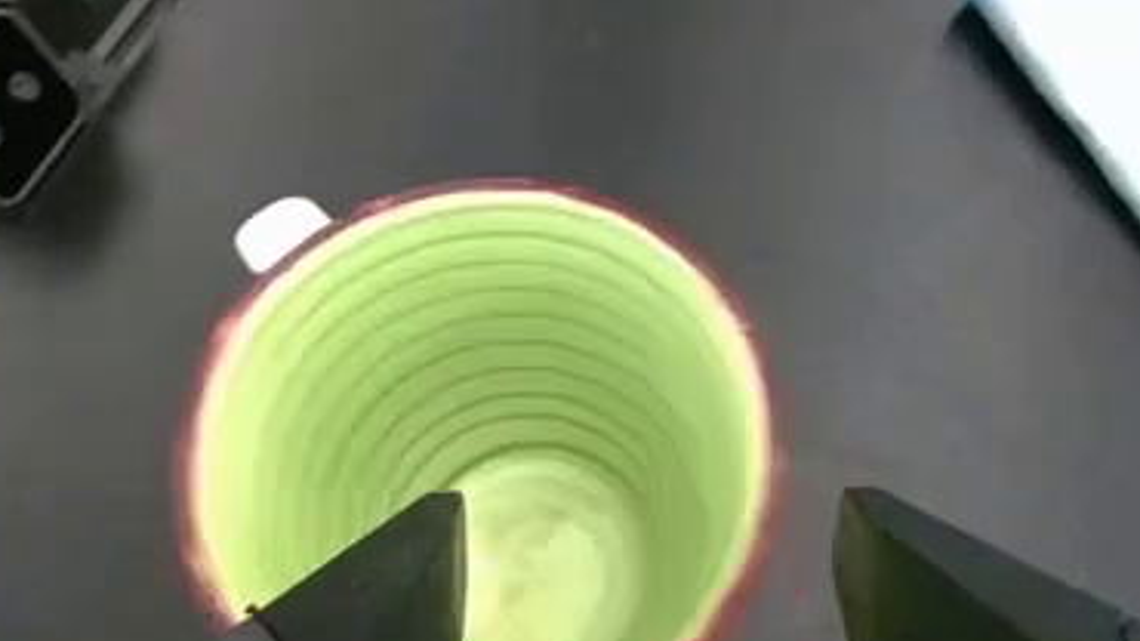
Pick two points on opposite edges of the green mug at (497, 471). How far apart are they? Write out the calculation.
Real size: about 8.5 cm
Edges: (201, 396), (763, 539)
Size in the image = sqrt((763 - 201)^2 + (539 - 396)^2) = 580 px
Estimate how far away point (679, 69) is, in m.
0.300
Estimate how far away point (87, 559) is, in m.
0.254
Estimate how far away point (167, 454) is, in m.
0.263
